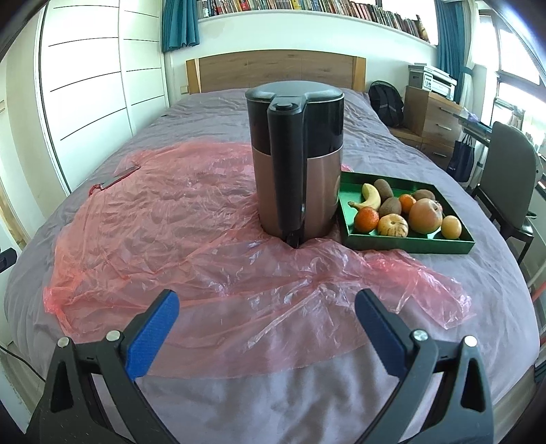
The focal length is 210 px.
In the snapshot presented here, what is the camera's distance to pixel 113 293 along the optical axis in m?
0.244

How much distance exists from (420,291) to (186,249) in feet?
1.149

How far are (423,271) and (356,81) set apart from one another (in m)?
1.798

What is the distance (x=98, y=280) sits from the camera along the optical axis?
25.9cm

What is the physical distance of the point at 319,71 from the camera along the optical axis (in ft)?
4.405

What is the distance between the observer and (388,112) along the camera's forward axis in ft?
4.331

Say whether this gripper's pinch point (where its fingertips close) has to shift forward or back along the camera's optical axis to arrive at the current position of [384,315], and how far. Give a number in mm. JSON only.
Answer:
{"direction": "back", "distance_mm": 52}

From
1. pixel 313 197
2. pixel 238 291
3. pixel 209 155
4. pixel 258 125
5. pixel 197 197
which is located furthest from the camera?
pixel 209 155

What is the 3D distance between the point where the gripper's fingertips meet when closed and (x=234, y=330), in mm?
121

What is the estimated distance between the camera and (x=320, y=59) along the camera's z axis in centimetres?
127.4

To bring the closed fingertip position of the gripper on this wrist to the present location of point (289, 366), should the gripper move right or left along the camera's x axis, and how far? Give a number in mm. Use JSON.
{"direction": "right", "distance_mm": 23}

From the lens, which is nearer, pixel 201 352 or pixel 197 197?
pixel 201 352

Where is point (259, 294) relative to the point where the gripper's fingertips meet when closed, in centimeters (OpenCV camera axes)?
(-1.0, 4.4, 12.1)

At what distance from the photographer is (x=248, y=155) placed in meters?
0.520

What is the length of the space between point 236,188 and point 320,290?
0.288 m

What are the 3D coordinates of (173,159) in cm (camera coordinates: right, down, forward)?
(-28.0, -20.9, 56.3)

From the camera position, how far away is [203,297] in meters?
0.250

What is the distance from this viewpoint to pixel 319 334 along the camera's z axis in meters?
0.206

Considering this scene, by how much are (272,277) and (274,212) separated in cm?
10.4

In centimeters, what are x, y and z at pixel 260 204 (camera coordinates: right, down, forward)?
(-1.1, -4.0, 34.3)

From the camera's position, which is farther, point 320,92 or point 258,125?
point 258,125

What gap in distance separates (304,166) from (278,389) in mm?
251

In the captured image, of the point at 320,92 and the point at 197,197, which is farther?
the point at 197,197

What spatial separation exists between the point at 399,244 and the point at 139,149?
3.180ft

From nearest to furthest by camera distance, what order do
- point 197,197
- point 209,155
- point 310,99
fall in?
point 310,99 → point 197,197 → point 209,155

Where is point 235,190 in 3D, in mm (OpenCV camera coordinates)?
(-66, -83, 439)

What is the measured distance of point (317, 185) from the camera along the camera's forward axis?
0.271 metres
